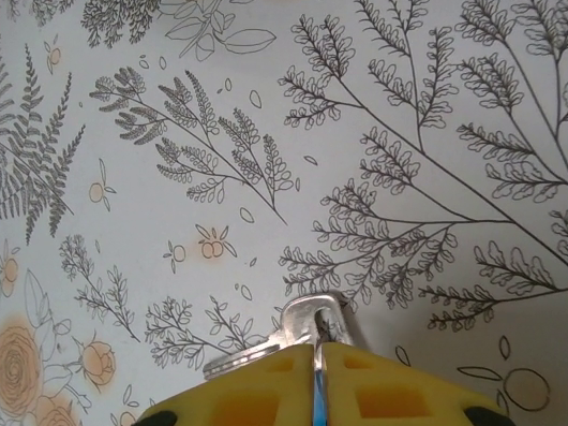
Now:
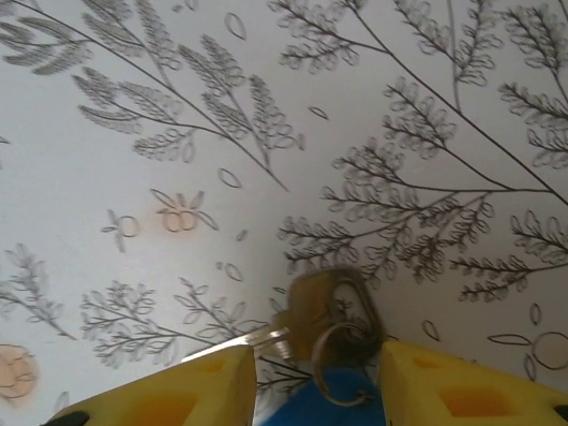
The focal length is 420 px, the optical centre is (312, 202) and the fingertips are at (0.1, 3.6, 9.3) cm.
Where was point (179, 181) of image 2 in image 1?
[213, 218]
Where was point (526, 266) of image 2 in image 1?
[492, 296]
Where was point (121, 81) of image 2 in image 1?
[183, 145]
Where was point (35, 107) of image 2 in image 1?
[133, 167]
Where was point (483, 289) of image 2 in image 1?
[451, 318]
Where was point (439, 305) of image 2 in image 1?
[410, 331]
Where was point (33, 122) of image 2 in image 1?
[130, 178]
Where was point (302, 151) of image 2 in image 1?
[298, 192]
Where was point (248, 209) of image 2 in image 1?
[258, 240]
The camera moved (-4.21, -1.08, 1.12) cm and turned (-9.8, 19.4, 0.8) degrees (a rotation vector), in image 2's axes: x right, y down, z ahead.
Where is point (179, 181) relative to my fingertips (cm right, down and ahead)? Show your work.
Same point in image 1: (213, 218)
Lens distortion: small
Without the rotation = (213, 218) rotated by (9.8, -19.4, -0.8) degrees = (40, 145)
Shift in x = 40 − 179 = -139 px
Pixels from centre = 40 − 312 = -272 px
Depth = (focal length × move right − pixels from centre × move ahead) / shift = (420 × (-4.21) − (-272) × 1.12) / (-139) = (-1768.2 − (-304.64)) / (-139) = -1463.56 / (-139) = 10.5 cm
Right of the camera = (x − centre x) × depth / focal length = (179 − 312) × 10.5 / 420 = -3.3 cm
Down from the camera = (y − centre y) × depth / focal length = (181 − 202) × 10.5 / 420 = -0.5 cm
From the fingertips = (right, down, depth) − fingertips = (-3.3, -0.5, 10.5) − (0.1, 3.6, 9.3) = (-3.4, -4.1, 1.2) cm
Is that point where the fingertips would close? no
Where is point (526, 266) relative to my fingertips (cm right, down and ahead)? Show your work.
Same point in image 1: (492, 296)
Lens distortion: small
Without the rotation = (492, 296) rotated by (9.8, -19.4, -0.8) degrees = (338, 216)
Shift in x = 338 − 526 = -188 px
Pixels from centre = 338 − 312 = 26 px
Depth = (focal length × move right − pixels from centre × move ahead) / shift = (420 × (-4.21) − 26 × 1.12) / (-188) = (-1768.2 − 29.12) / (-188) = -1797.32 / (-188) = 9.6 cm
Right of the camera = (x − centre x) × depth / focal length = (526 − 312) × 9.6 / 420 = 4.9 cm
Down from the camera = (y − centre y) × depth / focal length = (266 − 202) × 9.6 / 420 = 1.5 cm
From the fingertips = (right, down, depth) − fingertips = (4.9, 1.5, 9.6) − (0.1, 3.6, 9.3) = (4.8, -2.1, 0.3) cm
Is that point where the fingertips would close? maybe
